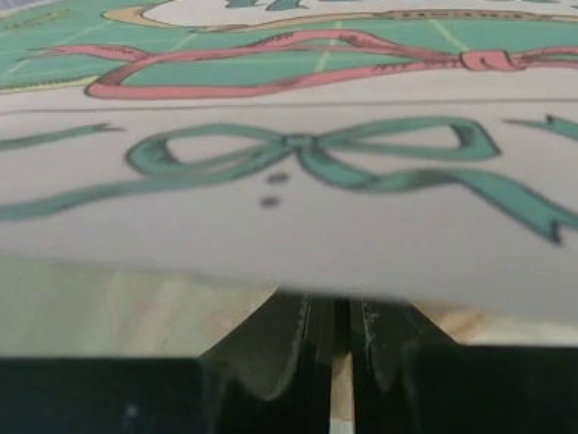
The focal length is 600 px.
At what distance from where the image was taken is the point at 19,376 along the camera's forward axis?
1.44 inches

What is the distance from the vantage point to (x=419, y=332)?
3.52 inches

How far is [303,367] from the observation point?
0.249 feet

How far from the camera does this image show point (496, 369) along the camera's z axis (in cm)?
3.4

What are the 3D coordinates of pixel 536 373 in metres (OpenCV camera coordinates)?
(0.014, 0.009, 0.033)

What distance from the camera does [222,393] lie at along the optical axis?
0.121ft

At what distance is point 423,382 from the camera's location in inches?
1.51

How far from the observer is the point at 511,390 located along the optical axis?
3.3 cm

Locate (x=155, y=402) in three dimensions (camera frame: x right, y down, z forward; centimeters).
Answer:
(-0.7, 1.0, 3.4)

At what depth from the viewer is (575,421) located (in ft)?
0.10

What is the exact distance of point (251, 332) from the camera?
0.302 ft
